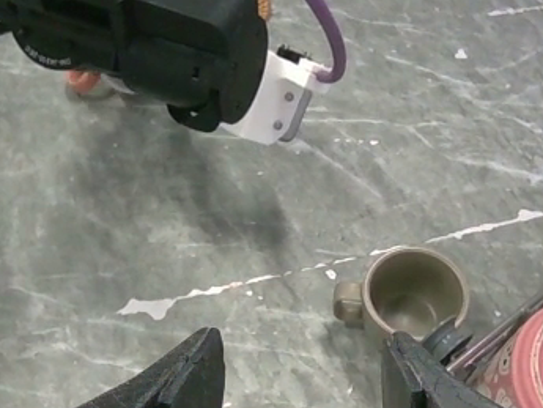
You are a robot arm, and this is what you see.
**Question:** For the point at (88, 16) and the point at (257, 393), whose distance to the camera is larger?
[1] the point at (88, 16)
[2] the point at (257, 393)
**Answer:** 2

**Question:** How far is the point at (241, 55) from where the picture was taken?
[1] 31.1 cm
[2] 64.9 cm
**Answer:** 1

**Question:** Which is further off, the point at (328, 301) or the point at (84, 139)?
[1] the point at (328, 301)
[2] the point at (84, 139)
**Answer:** 2

